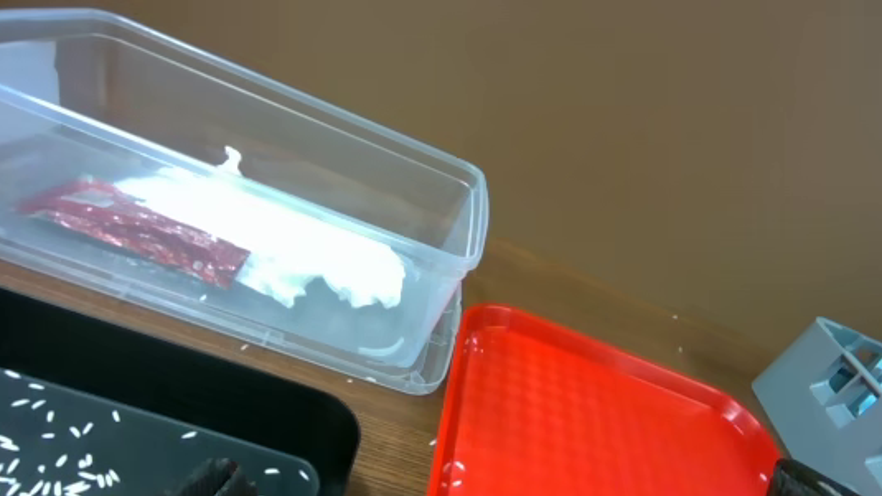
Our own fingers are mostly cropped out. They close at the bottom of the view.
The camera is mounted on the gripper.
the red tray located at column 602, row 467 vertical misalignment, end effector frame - down by 198 mm
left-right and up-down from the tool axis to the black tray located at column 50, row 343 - left by 219 mm and down by 59 mm
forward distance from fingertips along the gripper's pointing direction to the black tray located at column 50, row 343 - 146 mm
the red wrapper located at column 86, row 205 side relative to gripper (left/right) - left
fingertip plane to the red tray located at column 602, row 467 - 212 mm
